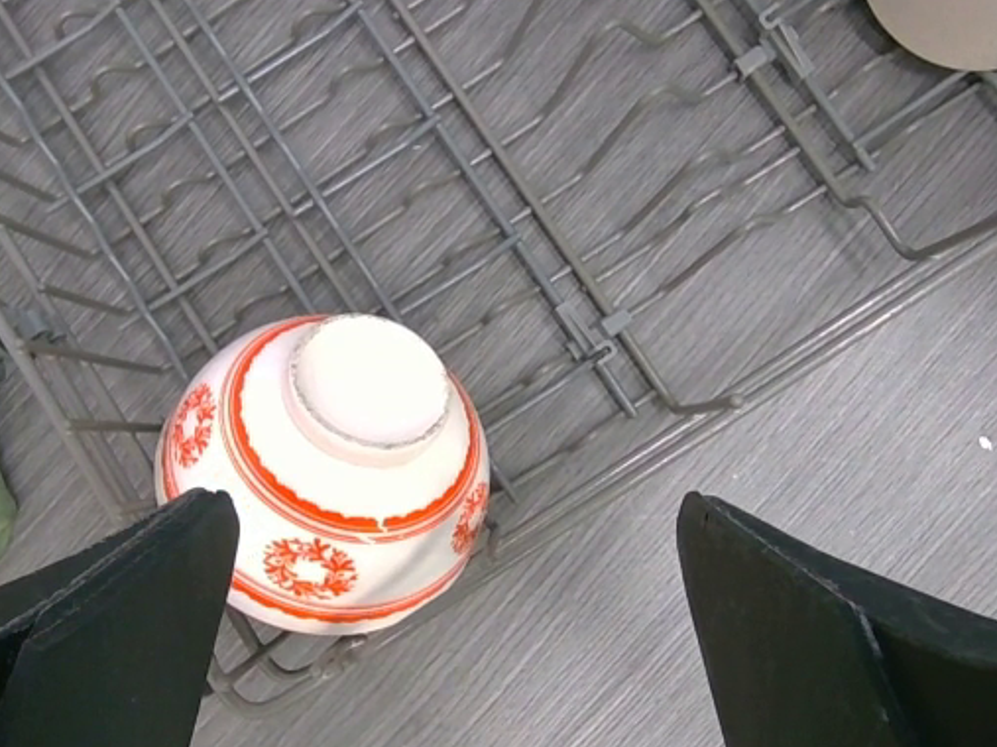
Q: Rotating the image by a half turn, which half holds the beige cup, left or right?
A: left
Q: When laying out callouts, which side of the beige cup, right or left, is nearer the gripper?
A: left
